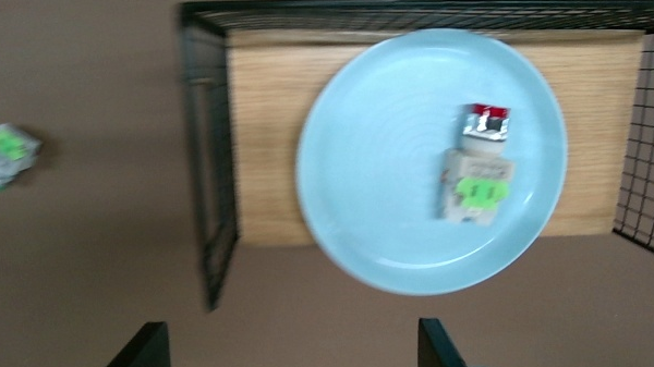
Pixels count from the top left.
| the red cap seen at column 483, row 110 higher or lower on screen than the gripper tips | higher |
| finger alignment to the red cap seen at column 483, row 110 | right 11.9 centimeters, up 9.2 centimeters |
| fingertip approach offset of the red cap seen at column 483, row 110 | 13.0 centimeters |
